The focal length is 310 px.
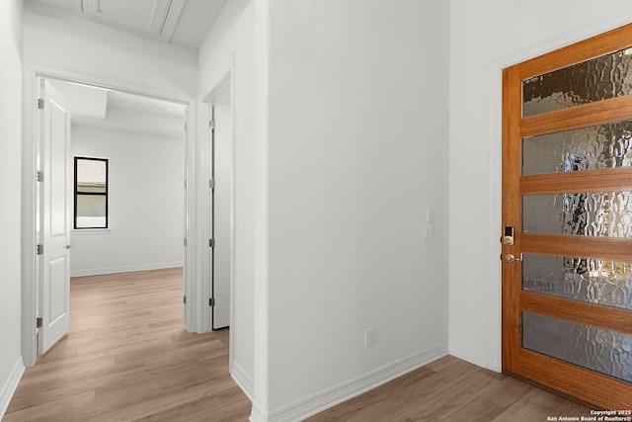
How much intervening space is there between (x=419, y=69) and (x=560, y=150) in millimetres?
1195

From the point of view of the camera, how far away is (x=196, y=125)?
336cm

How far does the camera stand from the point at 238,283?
2402 mm

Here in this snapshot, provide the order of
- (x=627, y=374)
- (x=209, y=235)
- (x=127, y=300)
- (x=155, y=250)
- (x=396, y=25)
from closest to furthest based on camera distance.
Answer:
(x=627, y=374)
(x=396, y=25)
(x=209, y=235)
(x=127, y=300)
(x=155, y=250)

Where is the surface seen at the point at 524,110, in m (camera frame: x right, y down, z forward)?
(1.56, -0.75, 2.33)

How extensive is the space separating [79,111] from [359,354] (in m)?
5.95

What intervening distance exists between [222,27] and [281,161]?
175cm

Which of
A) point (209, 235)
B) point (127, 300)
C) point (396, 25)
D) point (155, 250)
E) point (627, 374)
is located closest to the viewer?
point (627, 374)

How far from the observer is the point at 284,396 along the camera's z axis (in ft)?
6.13

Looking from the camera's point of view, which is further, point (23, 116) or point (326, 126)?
point (23, 116)

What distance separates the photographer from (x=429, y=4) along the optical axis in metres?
2.64

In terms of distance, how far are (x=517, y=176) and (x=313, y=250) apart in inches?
65.2

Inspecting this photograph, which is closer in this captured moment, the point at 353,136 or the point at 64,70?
the point at 353,136

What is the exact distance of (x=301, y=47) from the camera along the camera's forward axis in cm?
194

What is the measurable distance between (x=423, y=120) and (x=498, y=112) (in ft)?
1.83

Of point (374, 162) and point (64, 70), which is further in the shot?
point (64, 70)

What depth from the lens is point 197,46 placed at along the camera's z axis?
3.39 metres

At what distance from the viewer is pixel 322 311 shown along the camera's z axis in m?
2.02

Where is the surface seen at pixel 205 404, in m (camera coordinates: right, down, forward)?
(-0.73, 1.29, 2.07)

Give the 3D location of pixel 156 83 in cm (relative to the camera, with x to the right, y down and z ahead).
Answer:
(-163, -130, 320)

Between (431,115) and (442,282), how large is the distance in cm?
145

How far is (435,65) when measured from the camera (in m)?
2.69

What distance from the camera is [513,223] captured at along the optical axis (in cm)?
238
